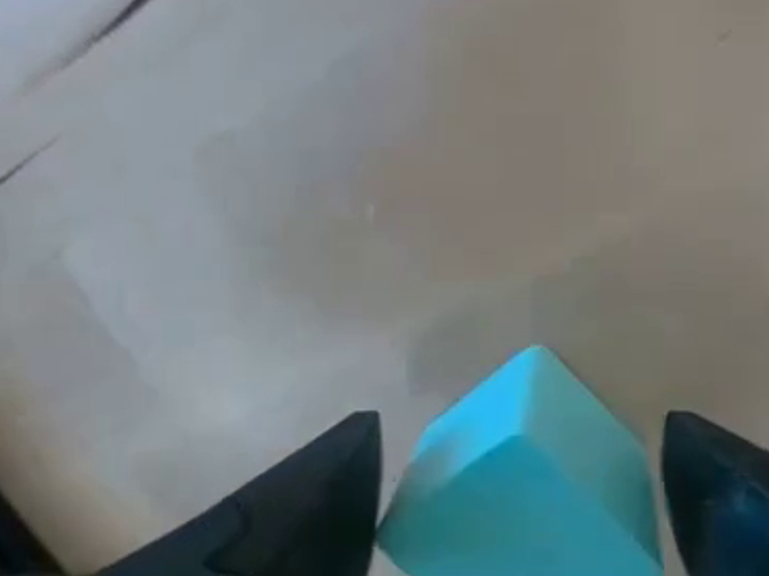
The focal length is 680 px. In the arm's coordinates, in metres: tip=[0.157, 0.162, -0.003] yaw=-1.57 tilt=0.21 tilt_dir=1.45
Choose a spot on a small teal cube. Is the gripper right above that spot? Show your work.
Small teal cube: pixel (524, 501)
Going straight down, the gripper lands at: (530, 447)
Error right in the picture ≈ 0.001 m
Error up in the picture ≈ 0.001 m
Picture right, in the arm's axes = (cos(yaw), sin(yaw)) = (cos(-1.57), sin(-1.57)) = (0.001, -1.000)
Picture up, in the arm's axes = (-sin(yaw), cos(yaw)) = (1.000, 0.001)
Move = error right · picture right + error up · picture up = 0.001 · (0.001, -1.000) + 0.001 · (1.000, 0.001) = (0.001, -0.001) m
Target = tip + move = (0.157, 0.162) + (0.001, -0.001) = (0.158, 0.161) m
Length of the move = √(0.001² + (-0.001)²) = 0.001 m
Lined up (within 0.02 m)? 0.001 < 0.02, so yes
